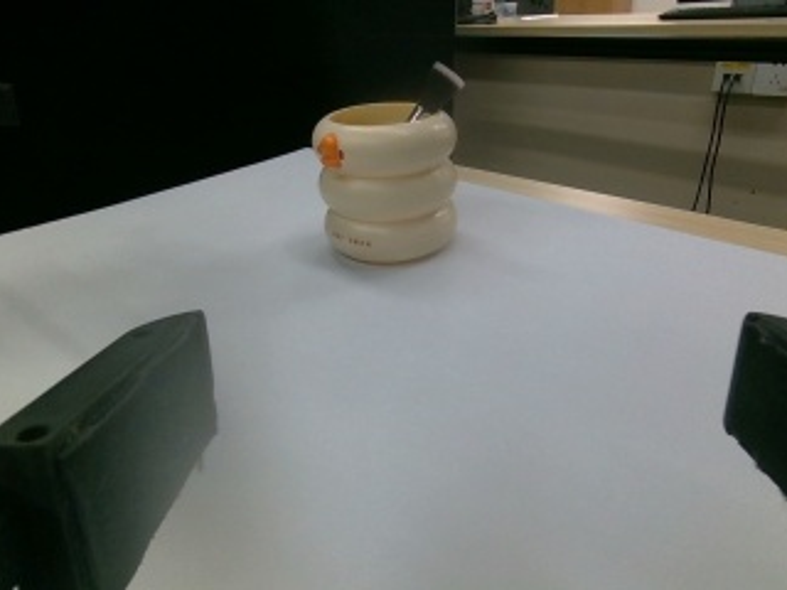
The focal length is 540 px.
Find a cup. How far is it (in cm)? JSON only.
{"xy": [389, 170], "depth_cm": 35.0}
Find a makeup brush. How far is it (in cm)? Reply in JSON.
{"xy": [443, 82], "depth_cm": 36.2}
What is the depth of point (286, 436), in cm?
24.4
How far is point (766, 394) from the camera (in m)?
0.079
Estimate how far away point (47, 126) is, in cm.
75.5
